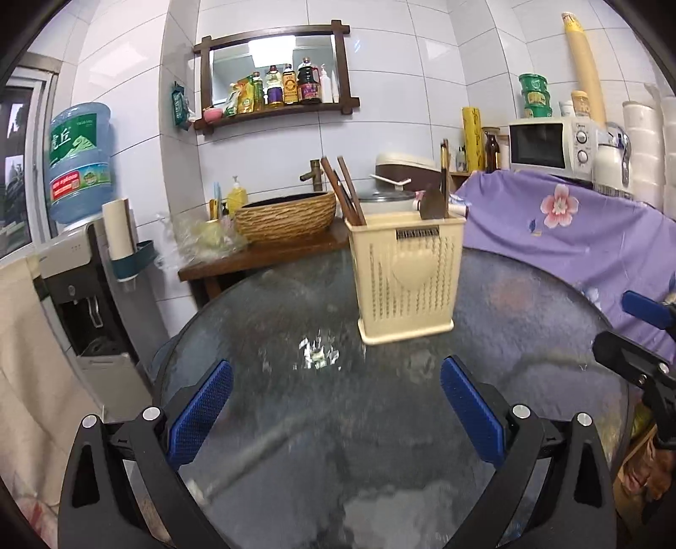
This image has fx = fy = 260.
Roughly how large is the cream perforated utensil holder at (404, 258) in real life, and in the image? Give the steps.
Actual size ≈ 17.2 cm
Edge pixels: (404, 212), (419, 336)
Size in the image = sqrt((419 - 404)^2 + (336 - 212)^2) = 125 px
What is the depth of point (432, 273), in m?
0.301
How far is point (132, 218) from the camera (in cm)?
68.4
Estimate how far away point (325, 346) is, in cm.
34.5
